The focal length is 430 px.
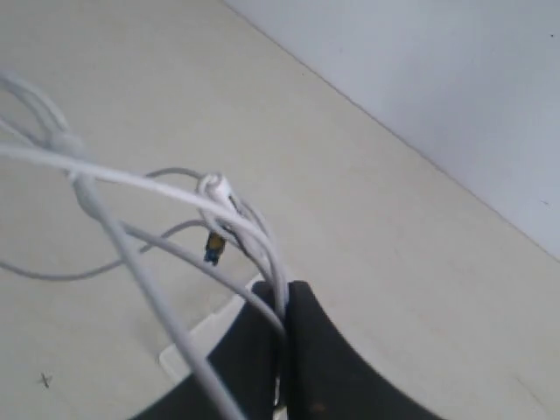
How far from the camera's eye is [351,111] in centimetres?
48.7

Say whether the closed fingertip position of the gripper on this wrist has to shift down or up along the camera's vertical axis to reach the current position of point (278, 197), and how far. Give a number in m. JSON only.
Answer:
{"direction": "up", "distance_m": 0.030}

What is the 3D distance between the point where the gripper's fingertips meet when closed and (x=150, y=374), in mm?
209

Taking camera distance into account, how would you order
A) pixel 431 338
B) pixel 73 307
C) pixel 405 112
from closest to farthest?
pixel 73 307
pixel 431 338
pixel 405 112

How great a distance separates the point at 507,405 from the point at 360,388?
0.336m

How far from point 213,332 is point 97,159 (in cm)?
18.3

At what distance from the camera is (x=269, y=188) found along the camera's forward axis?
400mm

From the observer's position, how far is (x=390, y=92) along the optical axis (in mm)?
448

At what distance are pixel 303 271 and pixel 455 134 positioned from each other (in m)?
0.206

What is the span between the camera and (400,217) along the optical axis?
0.414m

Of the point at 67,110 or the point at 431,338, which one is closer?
the point at 431,338

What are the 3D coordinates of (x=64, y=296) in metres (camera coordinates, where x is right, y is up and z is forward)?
(-0.151, -0.072, 0.306)

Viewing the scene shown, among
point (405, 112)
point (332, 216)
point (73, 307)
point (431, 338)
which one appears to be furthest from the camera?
point (405, 112)

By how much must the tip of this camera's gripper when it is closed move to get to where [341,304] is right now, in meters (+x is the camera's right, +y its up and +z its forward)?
(0.049, -0.056, 0.228)

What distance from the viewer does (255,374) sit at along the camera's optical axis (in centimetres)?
7.3

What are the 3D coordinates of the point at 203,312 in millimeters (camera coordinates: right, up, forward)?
(-56, -88, 319)

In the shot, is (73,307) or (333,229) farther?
(333,229)

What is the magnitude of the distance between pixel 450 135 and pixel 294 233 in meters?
0.187

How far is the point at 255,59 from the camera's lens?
503 mm

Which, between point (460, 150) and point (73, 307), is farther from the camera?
point (460, 150)

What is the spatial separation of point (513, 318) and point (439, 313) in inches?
2.77

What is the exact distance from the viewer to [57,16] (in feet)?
1.546

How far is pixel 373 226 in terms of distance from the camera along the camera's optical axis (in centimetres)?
40.1

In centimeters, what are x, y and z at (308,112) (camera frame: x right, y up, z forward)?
(3.2, 8.8, 47.1)

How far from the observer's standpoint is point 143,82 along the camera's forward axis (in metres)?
0.443

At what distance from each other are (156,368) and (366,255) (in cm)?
19.3

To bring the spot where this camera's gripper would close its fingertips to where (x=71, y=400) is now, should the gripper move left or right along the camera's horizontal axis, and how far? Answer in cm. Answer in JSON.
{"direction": "left", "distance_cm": 13.1}
